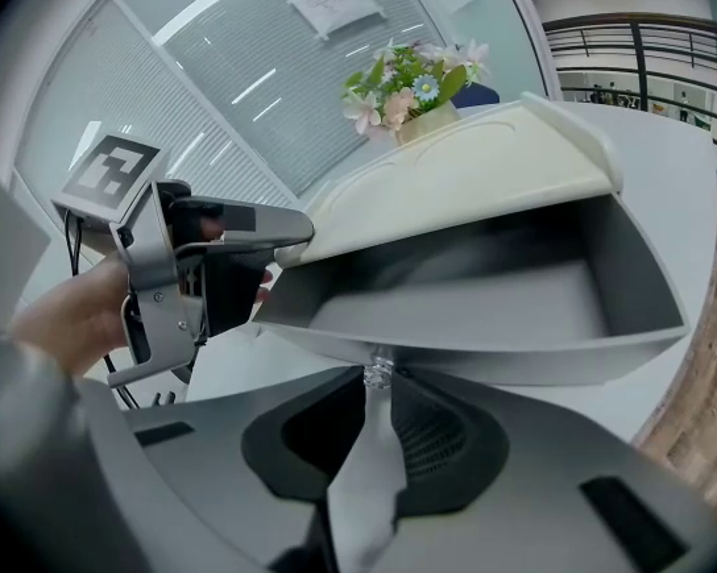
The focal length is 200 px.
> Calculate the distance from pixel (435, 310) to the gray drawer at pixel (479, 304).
About 31 mm apart.
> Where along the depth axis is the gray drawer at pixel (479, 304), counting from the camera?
Close to 121 mm.
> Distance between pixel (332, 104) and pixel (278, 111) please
I get 227 mm.
